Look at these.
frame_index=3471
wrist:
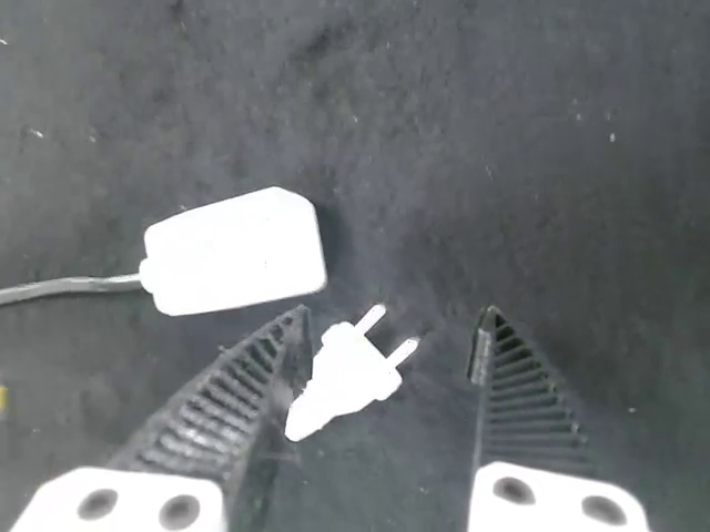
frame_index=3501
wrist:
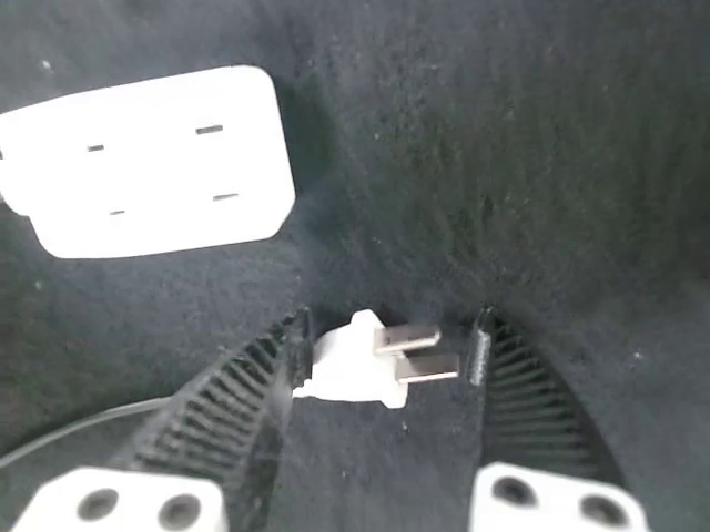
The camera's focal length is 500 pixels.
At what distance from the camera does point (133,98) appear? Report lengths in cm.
8.5
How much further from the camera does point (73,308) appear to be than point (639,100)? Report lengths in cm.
3.2
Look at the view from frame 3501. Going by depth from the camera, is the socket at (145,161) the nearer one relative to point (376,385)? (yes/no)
yes
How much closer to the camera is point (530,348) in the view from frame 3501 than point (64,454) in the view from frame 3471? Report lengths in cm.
8.2
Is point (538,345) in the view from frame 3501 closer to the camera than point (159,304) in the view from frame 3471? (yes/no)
yes
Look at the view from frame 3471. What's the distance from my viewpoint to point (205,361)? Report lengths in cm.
17.1
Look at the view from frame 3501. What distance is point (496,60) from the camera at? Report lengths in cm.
9.5
